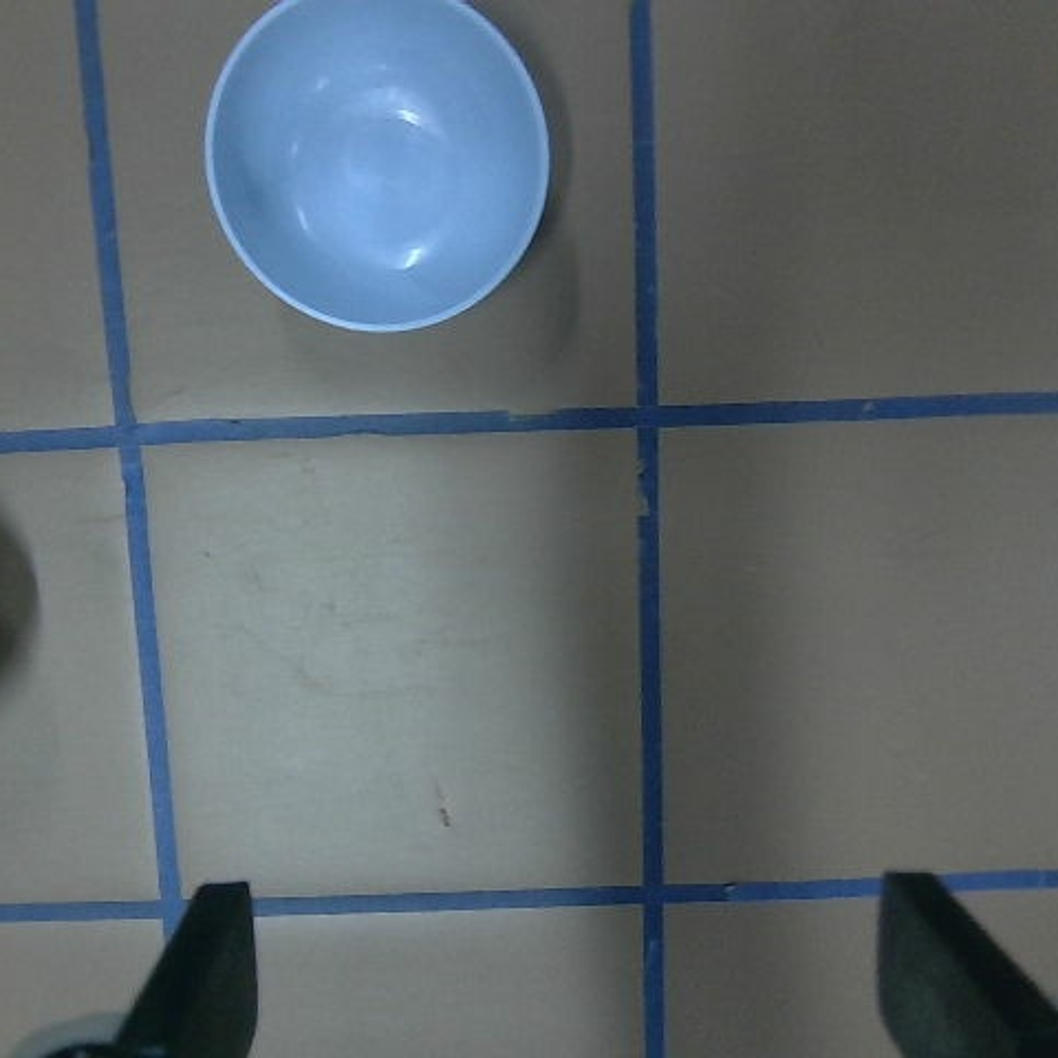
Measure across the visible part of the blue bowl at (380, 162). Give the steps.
True span ≈ 13.6 cm
Edge pixels: (206, 166), (549, 166)
Span in the image = 549 - 206 = 343 px
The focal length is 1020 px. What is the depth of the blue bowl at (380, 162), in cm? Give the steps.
Distance from the camera = focal length * true span / span in the image = 1020 * 13.6 / 343 = 40.4 cm
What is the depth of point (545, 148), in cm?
40.3
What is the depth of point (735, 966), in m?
0.522
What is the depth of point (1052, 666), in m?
0.496
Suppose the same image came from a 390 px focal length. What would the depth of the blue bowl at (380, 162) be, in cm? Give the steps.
Distance from the camera = focal length * true span / span in the image = 390 * 13.6 / 343 = 15.5 cm
